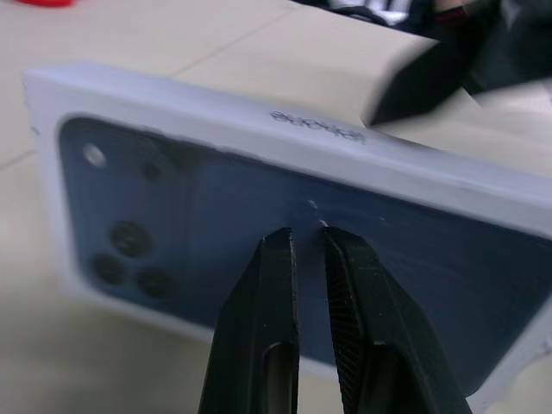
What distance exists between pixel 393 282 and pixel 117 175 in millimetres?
85

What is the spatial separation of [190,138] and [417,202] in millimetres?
66

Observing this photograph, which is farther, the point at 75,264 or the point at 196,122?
the point at 75,264

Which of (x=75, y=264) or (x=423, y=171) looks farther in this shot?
(x=75, y=264)

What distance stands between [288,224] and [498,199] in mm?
56

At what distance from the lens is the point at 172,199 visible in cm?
10.5

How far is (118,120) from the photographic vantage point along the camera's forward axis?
9.9 centimetres

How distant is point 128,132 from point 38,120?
0.083 feet

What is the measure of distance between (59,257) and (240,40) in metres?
0.362

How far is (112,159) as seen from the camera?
10.3 centimetres

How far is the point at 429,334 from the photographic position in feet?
0.203

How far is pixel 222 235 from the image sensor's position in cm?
10.6

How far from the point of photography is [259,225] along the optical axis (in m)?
0.103

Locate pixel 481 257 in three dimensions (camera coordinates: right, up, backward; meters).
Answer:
(0.058, -0.014, -0.095)

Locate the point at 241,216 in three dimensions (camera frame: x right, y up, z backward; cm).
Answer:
(-1.0, -0.2, -10.3)

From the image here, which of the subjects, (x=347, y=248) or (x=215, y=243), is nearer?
(x=347, y=248)

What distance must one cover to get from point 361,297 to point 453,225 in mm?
44

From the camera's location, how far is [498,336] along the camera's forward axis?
0.103 metres

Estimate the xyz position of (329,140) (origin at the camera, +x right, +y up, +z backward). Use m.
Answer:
(0.015, 0.019, -0.095)

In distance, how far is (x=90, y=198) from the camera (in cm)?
10.9

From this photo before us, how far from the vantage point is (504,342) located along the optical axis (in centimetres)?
10.4
